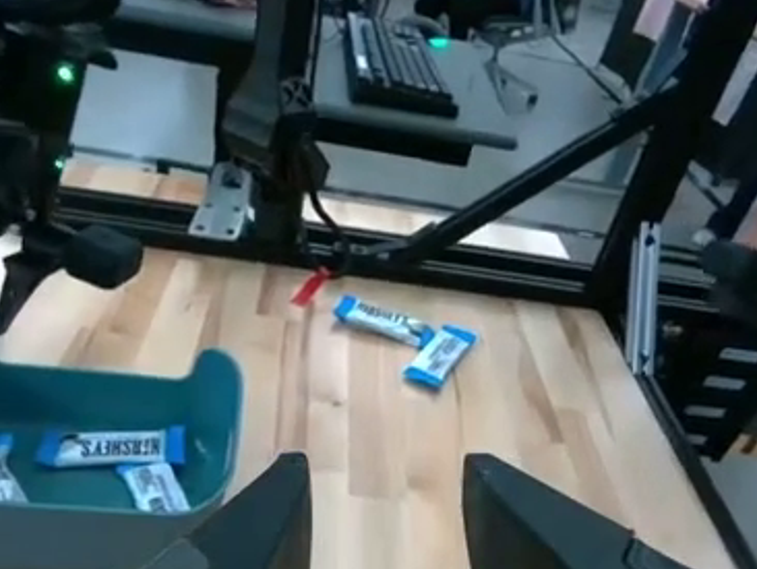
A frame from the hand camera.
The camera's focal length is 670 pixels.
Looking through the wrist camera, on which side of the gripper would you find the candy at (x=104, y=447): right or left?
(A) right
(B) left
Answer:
(B) left
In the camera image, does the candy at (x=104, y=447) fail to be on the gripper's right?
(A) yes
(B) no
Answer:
(A) yes
